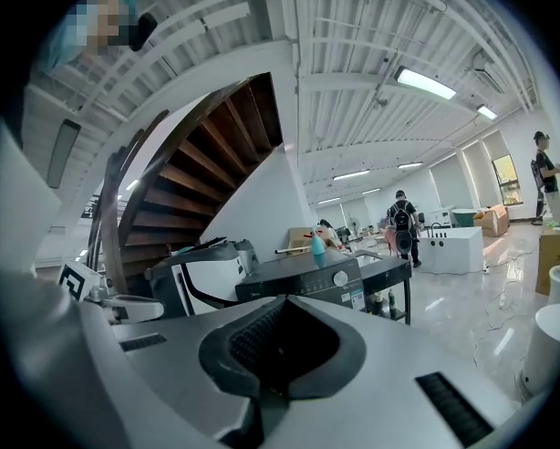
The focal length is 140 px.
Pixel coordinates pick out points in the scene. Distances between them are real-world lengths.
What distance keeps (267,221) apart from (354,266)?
164.6 cm

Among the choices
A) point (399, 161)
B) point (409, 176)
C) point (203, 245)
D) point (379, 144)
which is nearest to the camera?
point (203, 245)

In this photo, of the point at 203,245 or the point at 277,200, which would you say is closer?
the point at 203,245

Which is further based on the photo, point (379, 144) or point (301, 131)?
point (379, 144)

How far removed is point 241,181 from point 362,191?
513.2 centimetres

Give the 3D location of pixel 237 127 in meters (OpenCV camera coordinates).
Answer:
(-0.460, -1.041, 1.281)

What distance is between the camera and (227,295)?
0.789 metres

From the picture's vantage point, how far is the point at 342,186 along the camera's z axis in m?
4.960

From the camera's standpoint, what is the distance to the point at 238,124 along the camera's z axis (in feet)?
4.116

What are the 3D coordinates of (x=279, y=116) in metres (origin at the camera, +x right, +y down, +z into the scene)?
(-0.016, -1.286, 1.405)

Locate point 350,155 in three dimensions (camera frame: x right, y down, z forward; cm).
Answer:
(178.4, -177.3, 306.9)

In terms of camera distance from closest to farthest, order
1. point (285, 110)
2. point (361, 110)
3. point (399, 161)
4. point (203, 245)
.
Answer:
point (203, 245) → point (285, 110) → point (361, 110) → point (399, 161)

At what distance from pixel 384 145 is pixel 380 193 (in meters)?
3.132

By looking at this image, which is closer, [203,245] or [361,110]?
[203,245]

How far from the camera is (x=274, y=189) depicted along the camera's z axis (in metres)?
2.130

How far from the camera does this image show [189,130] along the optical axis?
87.6cm

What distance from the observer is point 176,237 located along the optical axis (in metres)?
1.707

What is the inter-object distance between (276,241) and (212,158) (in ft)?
4.672

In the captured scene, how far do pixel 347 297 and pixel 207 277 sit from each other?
0.787 metres

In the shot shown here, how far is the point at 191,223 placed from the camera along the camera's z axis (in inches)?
71.02

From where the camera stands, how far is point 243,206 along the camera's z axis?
2.106m

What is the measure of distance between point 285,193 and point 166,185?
5.156 ft

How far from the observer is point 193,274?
2.475ft
